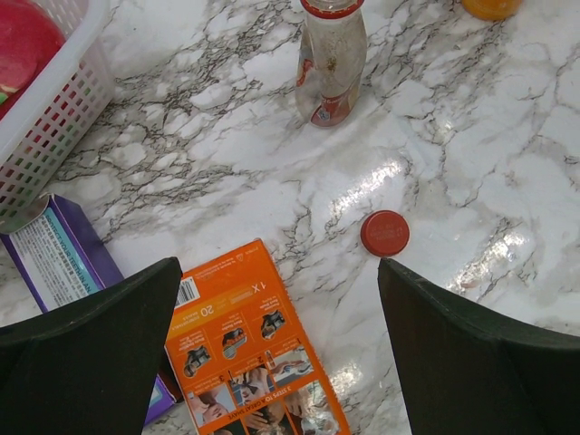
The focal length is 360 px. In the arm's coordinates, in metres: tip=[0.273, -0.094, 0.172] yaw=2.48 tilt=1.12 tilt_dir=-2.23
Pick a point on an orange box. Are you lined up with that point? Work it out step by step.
Orange box: at (250, 375)
Going straight down, the gripper lands at: (284, 286)
Gap right in the picture ≈ -0.026 m
Gap up in the picture ≈ -0.066 m
Picture right, in the arm's axes = (cos(yaw), sin(yaw)) = (cos(2.48), sin(2.48)) = (-0.789, 0.614)
Picture up, in the arm's axes = (-sin(yaw), cos(yaw)) = (-0.614, -0.789)
Move = gap right · picture right + gap up · picture up = -0.026 · (-0.789, 0.614) + (-0.066) · (-0.614, -0.789) = (0.061, 0.036) m
Goal = tip + move = (0.273, -0.094) + (0.061, 0.036) = (0.334, -0.058) m
Distance to move = √(0.061² + 0.036²) = 0.071 m
Lined up (within 0.02 m)? 0.071 ≥ 0.02, so no
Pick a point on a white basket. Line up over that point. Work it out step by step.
White basket: at (57, 109)
Going straight down, the gripper lands at: (284, 286)
Gap right in the picture ≈ -0.167 m
Gap up in the picture ≈ 0.125 m
Picture right, in the arm's axes = (cos(yaw), sin(yaw)) = (cos(2.48), sin(2.48)) = (-0.789, 0.614)
Picture up, in the arm's axes = (-sin(yaw), cos(yaw)) = (-0.614, -0.789)
Move = gap right · picture right + gap up · picture up = -0.167 · (-0.789, 0.614) + 0.125 · (-0.614, -0.789) = (0.055, -0.201) m
Goal = tip + move = (0.273, -0.094) + (0.055, -0.201) = (0.328, -0.295) m
Distance to move = √(0.055² + (-0.201)²) = 0.208 m
Lined up before the move (within 0.02 m)? 0.208 ≥ 0.02, so no
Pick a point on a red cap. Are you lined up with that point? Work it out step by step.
Red cap: at (385, 233)
Going straight down, the gripper lands at: (284, 286)
Gap right in the picture ≈ 0.085 m
Gap up in the picture ≈ 0.044 m
Picture right, in the arm's axes = (cos(yaw), sin(yaw)) = (cos(2.48), sin(2.48)) = (-0.789, 0.614)
Picture up, in the arm's axes = (-sin(yaw), cos(yaw)) = (-0.614, -0.789)
Move = gap right · picture right + gap up · picture up = 0.085 · (-0.789, 0.614) + 0.044 · (-0.614, -0.789) = (-0.094, 0.017) m
Goal = tip + move = (0.273, -0.094) + (-0.094, 0.017) = (0.179, -0.077) m
Distance to move = √((-0.094)² + 0.017²) = 0.096 m
Lined up (within 0.02 m)? 0.096 ≥ 0.02, so no
